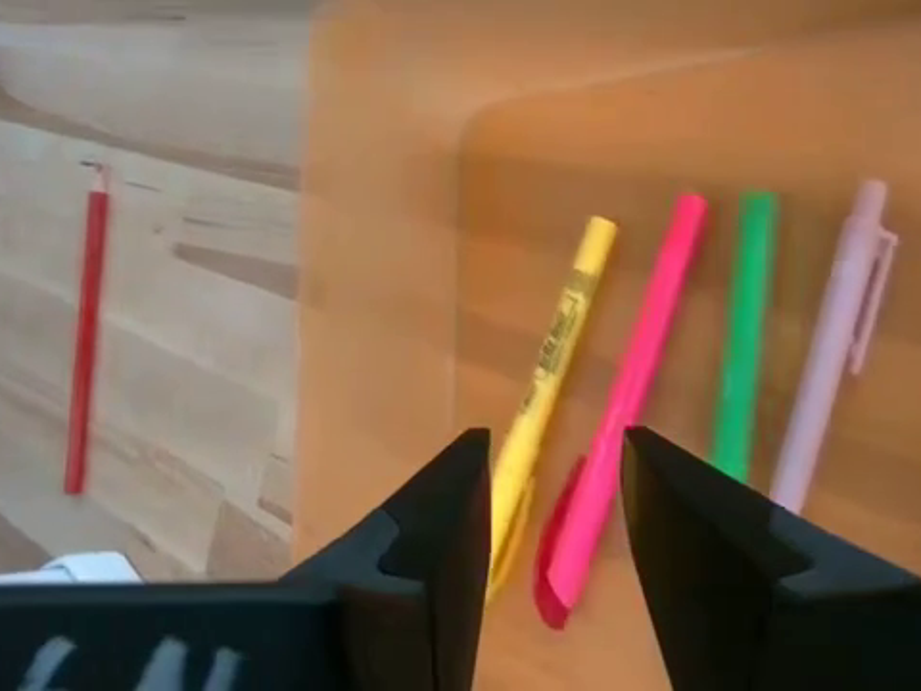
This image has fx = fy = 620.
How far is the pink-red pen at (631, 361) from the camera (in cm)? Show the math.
Physical span ≈ 14.4 cm
Endpoints: (543, 619), (688, 196)
Span in the image = √((688 − 543)² + (619 − 196)²) = 447 px
Distance from the camera = focal length × physical span ÷ span in the image = 620 × 14.4 ÷ 447 = 20.0 cm
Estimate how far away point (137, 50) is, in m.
0.321
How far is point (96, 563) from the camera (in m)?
0.297
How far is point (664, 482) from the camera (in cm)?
8.3
